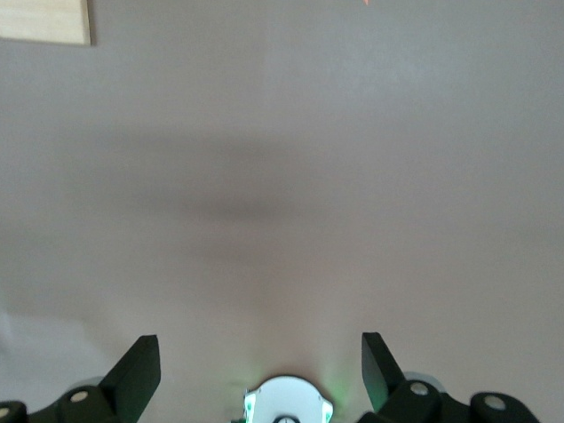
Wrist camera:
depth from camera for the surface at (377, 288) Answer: 24.9 in
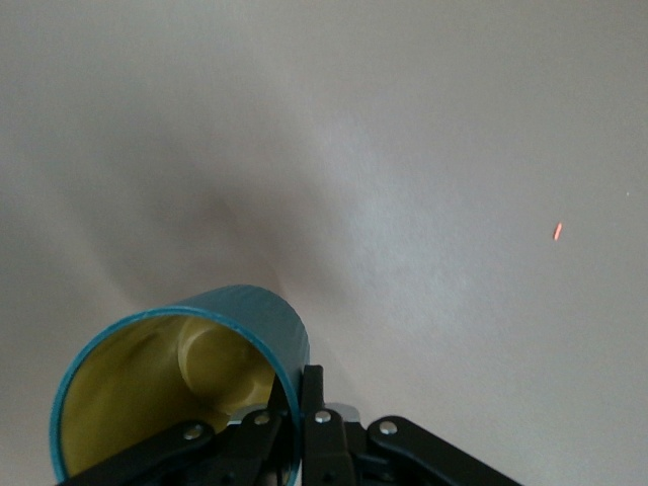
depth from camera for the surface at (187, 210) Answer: 9.9 in
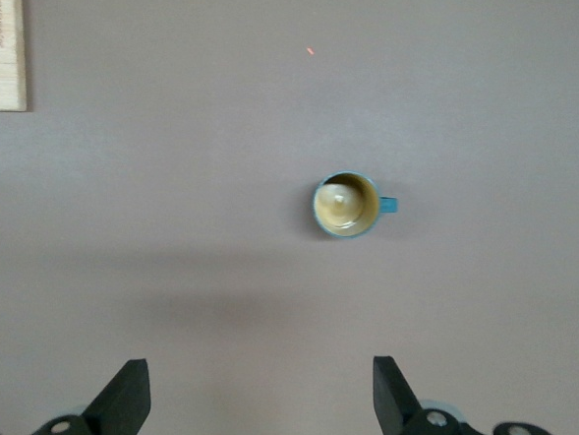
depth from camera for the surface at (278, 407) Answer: 22.8 in
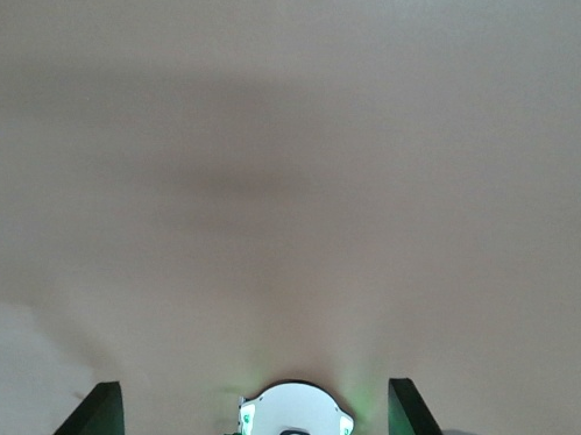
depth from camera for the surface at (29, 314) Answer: 28.2 in
